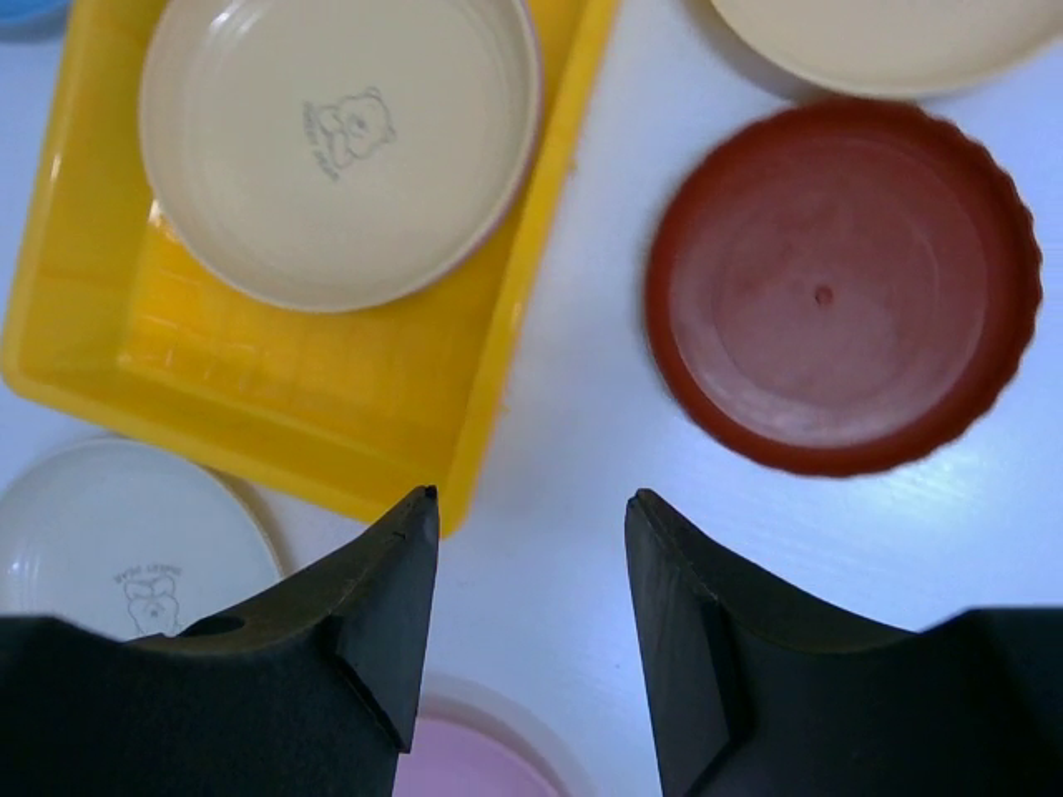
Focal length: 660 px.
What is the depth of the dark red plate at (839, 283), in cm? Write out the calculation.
Real size ≈ 17.4 cm
Opposite edges: (842, 100), (842, 475)
Size in the image = 475 − 100 = 375 px
Depth = focal length × real size ÷ size in the image = 660 × 17.4 ÷ 375 = 30.6 cm
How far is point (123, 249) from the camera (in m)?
0.350
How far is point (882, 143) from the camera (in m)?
0.303
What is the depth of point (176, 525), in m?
0.369
